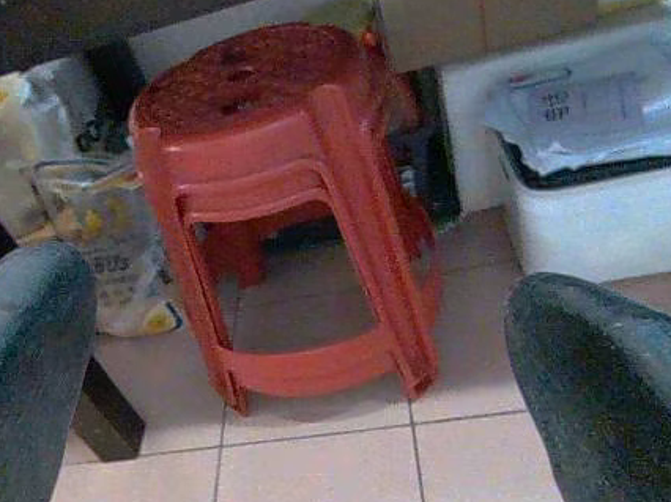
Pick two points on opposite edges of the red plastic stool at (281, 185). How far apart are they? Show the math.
Physical size ~ 50.2 cm
Edges: (240, 36), (339, 389)
Size in pixels = sqrt((339 - 240)**2 + (389 - 36)**2) = 367 px
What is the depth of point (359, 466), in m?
0.878
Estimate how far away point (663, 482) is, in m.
0.066
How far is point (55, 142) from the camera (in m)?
1.140
